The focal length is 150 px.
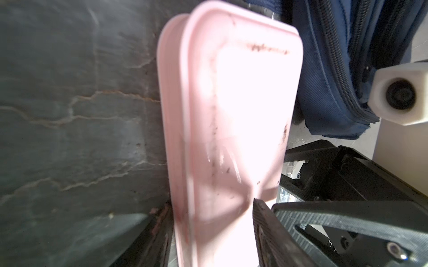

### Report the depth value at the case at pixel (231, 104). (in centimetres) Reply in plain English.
The camera is 7.0cm from the case at pixel (231, 104).

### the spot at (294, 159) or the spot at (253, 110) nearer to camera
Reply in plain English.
The spot at (253, 110) is closest.

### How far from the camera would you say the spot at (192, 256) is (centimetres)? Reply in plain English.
The camera is 8.4cm from the spot at (192, 256).

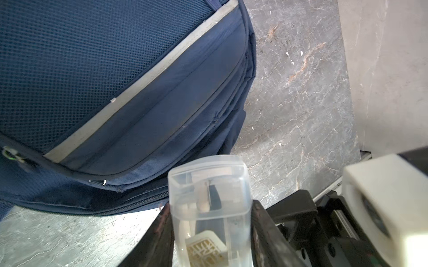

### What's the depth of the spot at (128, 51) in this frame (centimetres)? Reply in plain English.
I'd estimate 12.9cm.

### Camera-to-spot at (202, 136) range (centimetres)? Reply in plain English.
It's 17.7cm away.

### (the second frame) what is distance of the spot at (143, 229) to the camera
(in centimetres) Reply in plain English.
Maybe 21.2cm.

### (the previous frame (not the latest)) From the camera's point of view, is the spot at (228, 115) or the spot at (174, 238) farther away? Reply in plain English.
That would be the spot at (174, 238).

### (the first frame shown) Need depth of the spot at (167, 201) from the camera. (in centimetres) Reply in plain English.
Looks like 9.0cm.

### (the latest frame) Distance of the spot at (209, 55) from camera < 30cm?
Yes.

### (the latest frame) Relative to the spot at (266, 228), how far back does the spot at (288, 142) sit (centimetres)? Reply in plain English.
Around 25.4cm deeper.

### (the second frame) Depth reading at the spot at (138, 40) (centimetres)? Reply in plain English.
13.1cm, roughly.

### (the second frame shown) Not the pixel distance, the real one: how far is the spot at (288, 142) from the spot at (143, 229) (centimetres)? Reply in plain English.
About 30.8cm.

